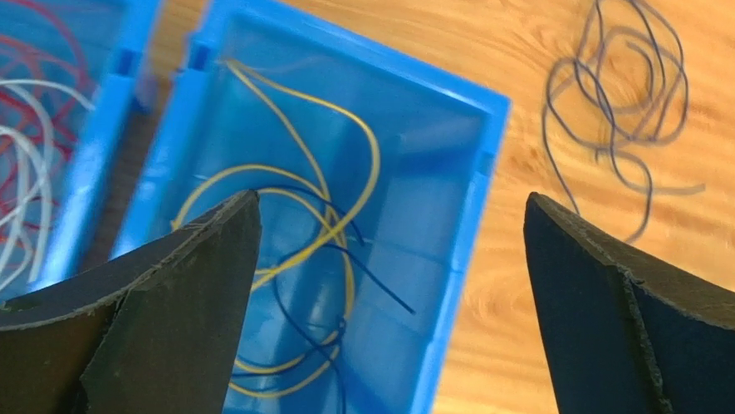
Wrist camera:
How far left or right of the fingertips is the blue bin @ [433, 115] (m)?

0.021 m right, approximately.

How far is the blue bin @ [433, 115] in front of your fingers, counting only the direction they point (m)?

Close to 0.122 m.

